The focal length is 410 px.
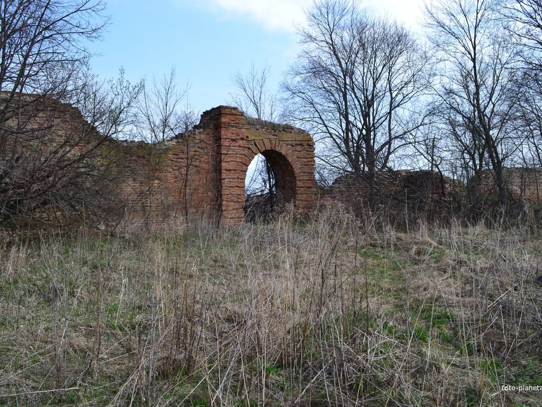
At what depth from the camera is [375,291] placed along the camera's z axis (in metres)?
3.90

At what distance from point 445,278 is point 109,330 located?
364 cm

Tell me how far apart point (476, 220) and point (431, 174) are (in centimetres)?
181

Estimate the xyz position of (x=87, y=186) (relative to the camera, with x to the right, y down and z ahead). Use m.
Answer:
(-3.16, -0.30, 7.14)

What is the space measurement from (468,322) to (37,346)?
3.47 metres

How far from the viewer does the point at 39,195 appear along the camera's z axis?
565cm

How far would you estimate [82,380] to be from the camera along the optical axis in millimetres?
2699

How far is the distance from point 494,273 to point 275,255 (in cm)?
271

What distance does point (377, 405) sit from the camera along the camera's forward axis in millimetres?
2498

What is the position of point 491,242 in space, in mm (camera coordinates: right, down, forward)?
(2636, 460, 4909)

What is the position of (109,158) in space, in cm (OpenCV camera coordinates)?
(-304, -85, 783)

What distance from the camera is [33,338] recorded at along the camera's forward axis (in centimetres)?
328

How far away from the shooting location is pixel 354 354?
2.71m

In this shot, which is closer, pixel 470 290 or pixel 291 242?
pixel 291 242

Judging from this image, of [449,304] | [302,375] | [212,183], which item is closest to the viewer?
[302,375]

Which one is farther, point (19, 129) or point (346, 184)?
point (346, 184)

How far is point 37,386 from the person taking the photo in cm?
260

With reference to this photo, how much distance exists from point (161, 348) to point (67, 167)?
4.05m

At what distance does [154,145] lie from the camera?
406 inches

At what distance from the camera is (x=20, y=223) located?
314 inches

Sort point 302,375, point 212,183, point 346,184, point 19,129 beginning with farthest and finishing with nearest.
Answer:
1. point 346,184
2. point 212,183
3. point 19,129
4. point 302,375

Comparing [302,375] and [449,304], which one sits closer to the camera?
[302,375]

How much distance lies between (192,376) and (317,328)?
0.93 m
